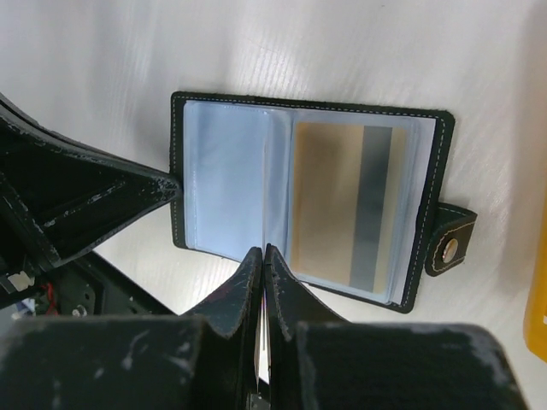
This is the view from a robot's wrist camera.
**Question:** Tell me the sideways offset of the card holder seen at 331,183 relative to the end effector.
A. 0.033m to the left
B. 0.033m to the right
**Answer:** B. 0.033m to the right

**Question:** Teleop check — nudging the hand 0.02m forward, would it still be short of the card holder seen at 331,183?
A. Yes
B. No
**Answer:** A. Yes

